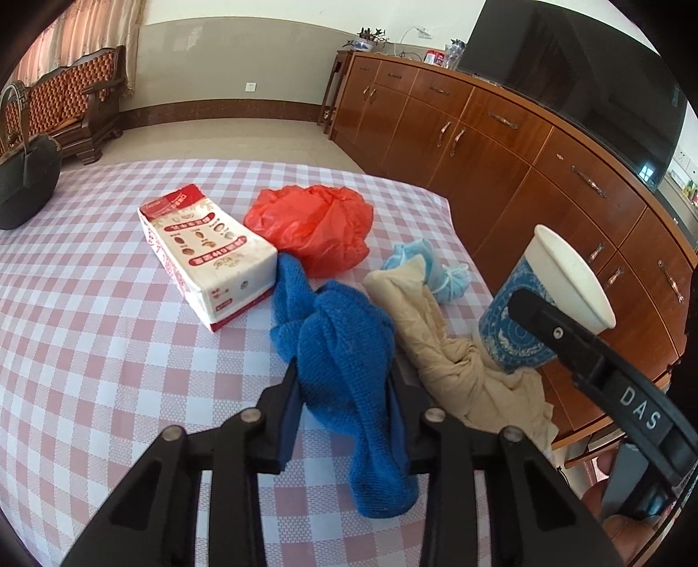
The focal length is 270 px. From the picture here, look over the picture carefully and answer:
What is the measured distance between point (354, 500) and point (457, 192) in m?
1.075

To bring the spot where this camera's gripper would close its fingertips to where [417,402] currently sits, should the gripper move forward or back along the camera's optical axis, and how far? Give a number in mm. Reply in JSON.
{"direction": "back", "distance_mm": 46}

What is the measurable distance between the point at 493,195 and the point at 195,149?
163.6 centimetres

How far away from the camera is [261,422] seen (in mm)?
73

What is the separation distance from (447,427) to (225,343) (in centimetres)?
11.9

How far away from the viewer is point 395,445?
7.8 cm

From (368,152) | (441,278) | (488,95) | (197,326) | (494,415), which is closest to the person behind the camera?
(494,415)

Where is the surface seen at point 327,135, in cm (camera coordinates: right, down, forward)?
(-10.7, -132.7, 189.2)

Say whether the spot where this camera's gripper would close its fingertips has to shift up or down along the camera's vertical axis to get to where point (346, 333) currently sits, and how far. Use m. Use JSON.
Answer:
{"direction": "up", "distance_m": 0.021}

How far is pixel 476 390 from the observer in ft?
0.397

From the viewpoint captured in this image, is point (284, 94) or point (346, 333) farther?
point (284, 94)

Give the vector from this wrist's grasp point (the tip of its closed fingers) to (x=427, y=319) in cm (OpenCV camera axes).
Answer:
(4.9, -2.3, 1.2)

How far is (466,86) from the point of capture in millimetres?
721

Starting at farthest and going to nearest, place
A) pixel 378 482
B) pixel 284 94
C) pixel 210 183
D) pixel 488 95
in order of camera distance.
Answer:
pixel 284 94, pixel 488 95, pixel 210 183, pixel 378 482

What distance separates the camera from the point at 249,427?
2.76 inches

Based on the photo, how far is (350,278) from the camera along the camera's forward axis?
0.632 feet

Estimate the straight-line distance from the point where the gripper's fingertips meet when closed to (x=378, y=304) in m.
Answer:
0.040

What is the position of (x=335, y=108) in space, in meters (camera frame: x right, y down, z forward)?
(-0.040, -1.453, 1.674)

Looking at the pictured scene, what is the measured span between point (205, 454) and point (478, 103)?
116.3cm

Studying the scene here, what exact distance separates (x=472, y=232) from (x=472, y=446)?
99.8 cm

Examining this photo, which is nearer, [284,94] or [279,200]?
[279,200]

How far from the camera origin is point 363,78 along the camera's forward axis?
1287 mm

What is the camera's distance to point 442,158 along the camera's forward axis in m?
0.956

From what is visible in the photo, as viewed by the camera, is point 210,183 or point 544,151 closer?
point 210,183

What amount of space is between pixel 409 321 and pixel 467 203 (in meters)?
0.964

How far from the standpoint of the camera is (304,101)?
6.321ft

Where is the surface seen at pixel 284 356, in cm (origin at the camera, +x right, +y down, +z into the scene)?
(-2.8, 2.9, 12.6)
